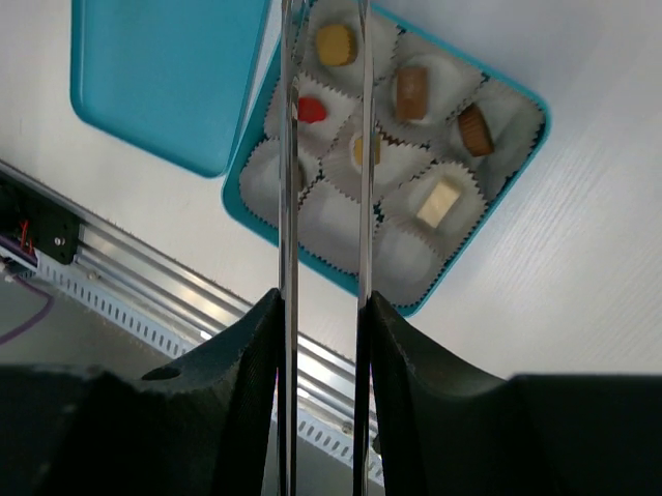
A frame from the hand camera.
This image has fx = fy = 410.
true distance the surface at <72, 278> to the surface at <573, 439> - 0.584 metres
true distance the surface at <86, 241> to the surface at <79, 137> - 0.123 metres
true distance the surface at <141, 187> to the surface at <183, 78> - 0.126 metres
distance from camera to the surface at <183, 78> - 0.364 metres
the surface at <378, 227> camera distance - 0.323 metres
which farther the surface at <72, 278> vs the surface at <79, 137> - The surface at <72, 278>
